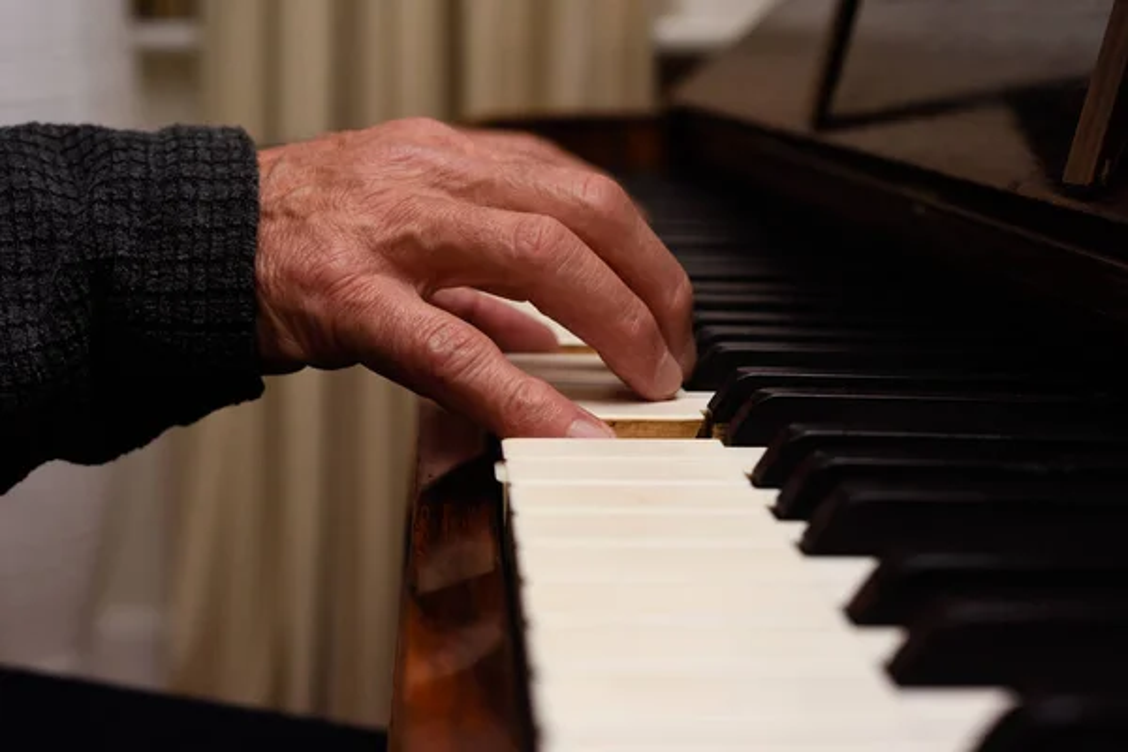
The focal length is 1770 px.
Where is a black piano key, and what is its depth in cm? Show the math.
Pixel: (880, 358)
Edge pixels: (700, 358), (1110, 358)
Apparent span = 1110 - 700 = 410 px
True span: about 9.5 cm
Depth = focal length * true span / apparent span = 1770 * 9.5 / 410 = 41.0 cm
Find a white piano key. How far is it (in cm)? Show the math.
Pixel: (634, 497)
Edge pixels: (508, 495), (758, 497)
Apparent span = sqrt((758 - 508)^2 + (497 - 495)^2) = 250 px
True span: about 4.8 cm
Depth = focal length * true span / apparent span = 1770 * 4.8 / 250 = 34.0 cm
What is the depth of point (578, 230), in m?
0.419
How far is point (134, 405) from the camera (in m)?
0.452
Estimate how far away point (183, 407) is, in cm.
45.2
